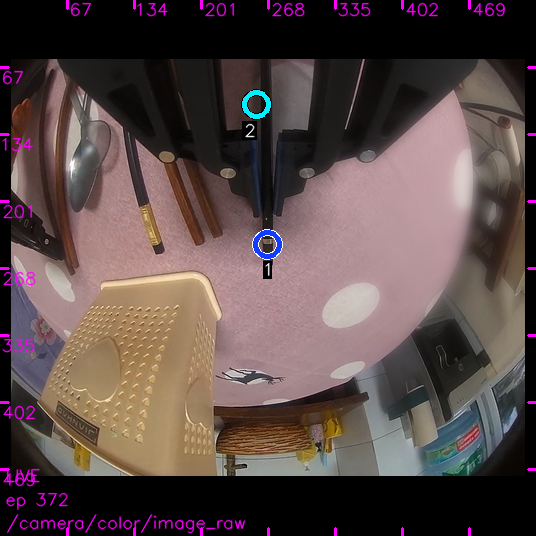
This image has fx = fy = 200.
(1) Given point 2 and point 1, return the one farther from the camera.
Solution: point 1
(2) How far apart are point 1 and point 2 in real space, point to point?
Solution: approx. 9.5 cm
